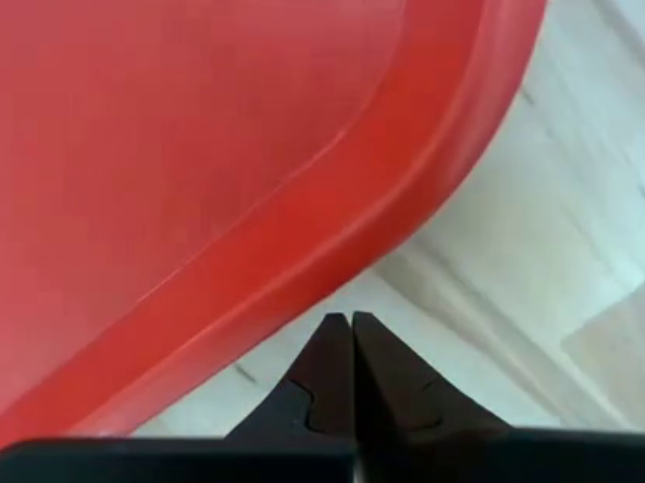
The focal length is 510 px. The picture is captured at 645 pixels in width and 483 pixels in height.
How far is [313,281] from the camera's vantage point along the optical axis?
111mm

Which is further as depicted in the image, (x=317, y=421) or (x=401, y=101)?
(x=401, y=101)

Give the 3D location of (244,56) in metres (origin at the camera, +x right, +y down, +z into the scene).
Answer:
(-0.017, -0.041, 0.112)

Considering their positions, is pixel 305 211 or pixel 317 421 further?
pixel 305 211

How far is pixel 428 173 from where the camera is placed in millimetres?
103

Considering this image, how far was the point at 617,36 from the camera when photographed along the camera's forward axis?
108mm

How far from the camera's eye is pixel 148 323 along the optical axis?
12.6 cm

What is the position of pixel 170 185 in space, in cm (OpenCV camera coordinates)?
(-3.7, -1.3, 12.1)

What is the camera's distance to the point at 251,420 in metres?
0.062

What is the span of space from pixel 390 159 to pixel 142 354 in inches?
3.01

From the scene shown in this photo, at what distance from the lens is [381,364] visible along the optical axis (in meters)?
0.079

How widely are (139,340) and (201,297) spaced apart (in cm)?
2.2

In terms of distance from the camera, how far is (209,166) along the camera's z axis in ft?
0.390

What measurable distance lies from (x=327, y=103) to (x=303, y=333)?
5.7 cm

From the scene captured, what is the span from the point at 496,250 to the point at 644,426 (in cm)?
6.3

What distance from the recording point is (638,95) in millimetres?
111

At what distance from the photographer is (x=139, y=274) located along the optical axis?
0.418 feet

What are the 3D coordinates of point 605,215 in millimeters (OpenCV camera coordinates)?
(64, -6, 119)

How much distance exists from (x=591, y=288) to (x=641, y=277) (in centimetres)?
1.1
